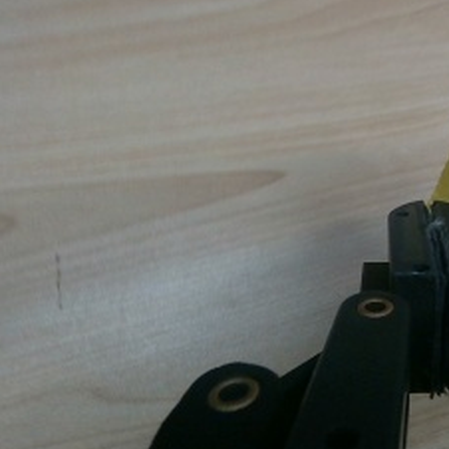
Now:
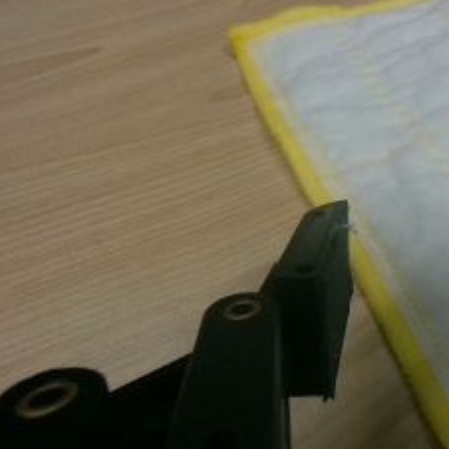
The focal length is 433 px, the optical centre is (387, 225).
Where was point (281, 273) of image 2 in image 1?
on the gripper
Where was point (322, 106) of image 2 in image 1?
out of view
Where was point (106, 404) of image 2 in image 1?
on the gripper
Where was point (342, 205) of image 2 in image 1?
on the gripper
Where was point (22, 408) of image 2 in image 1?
on the gripper
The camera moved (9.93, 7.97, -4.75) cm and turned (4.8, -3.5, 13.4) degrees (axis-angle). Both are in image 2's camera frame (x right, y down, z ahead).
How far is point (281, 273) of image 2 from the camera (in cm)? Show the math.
In image 1: it moves with the camera, so can't triangulate
Depth ~ 7.3 cm
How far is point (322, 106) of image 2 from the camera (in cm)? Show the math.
In image 1: out of view, so can't triangulate
Depth ~ 17.0 cm
